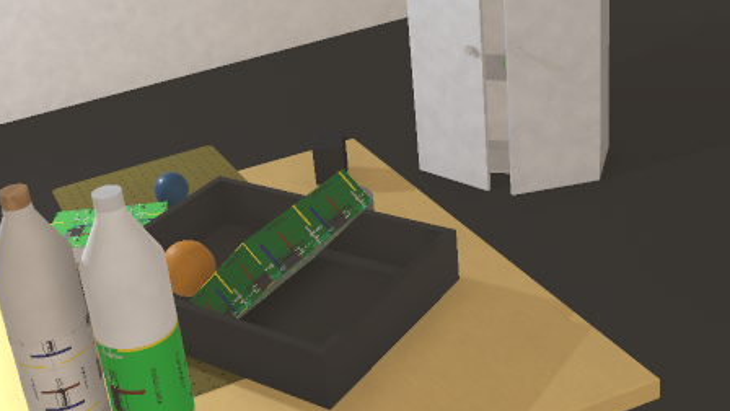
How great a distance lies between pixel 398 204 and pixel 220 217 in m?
0.27

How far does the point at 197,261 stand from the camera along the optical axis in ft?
4.27

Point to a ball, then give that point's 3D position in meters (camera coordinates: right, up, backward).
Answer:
(171, 188), at (-0.302, 0.026, -1.597)

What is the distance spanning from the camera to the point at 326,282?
1.39m

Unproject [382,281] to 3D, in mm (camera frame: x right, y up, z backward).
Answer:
(22, -100, -1382)

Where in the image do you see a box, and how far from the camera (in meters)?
(282,247), 1.225 meters

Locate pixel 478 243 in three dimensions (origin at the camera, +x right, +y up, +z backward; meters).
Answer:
(0.155, -0.053, -1.456)

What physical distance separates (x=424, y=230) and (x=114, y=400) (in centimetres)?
47.6

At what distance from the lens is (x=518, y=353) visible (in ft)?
4.04

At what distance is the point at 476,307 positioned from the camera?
1.32 m

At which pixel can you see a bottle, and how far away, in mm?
[137,336], 1020 mm

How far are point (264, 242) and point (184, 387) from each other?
0.688ft

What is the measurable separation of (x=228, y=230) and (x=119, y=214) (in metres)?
0.55

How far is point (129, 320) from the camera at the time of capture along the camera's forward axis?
101.0 cm

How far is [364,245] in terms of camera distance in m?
1.43

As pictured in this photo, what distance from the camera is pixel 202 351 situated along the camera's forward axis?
1247 millimetres

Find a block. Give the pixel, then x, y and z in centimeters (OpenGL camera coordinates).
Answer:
(328, 154), at (-5.8, 8.1, -163.2)

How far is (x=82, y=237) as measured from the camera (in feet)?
4.94
